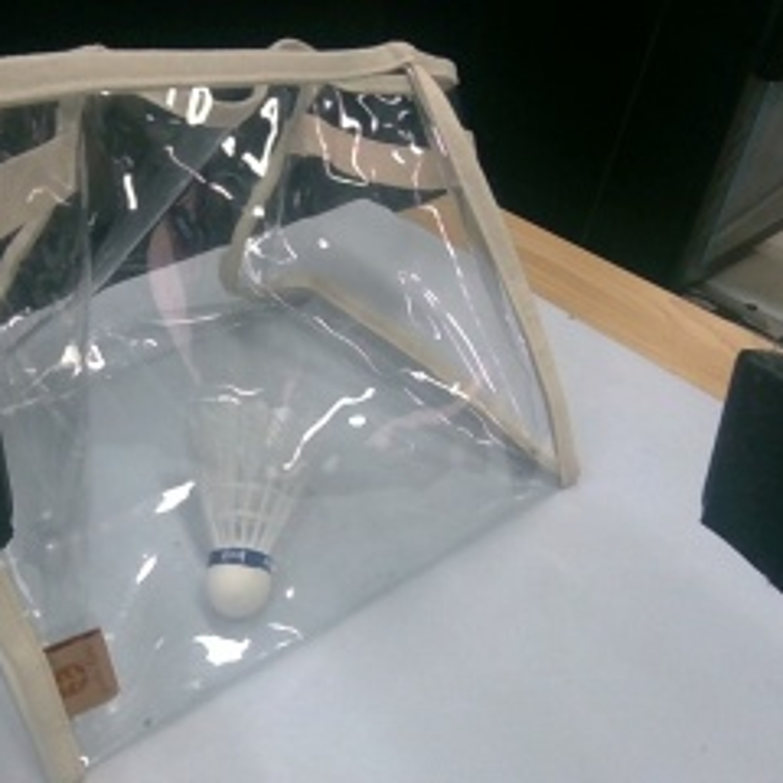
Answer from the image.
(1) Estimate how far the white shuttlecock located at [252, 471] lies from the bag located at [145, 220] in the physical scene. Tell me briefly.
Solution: Around 13.6 cm, point to point.
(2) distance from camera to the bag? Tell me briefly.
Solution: About 35.3 cm.
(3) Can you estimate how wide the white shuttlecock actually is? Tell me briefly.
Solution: 4.1 cm or so.
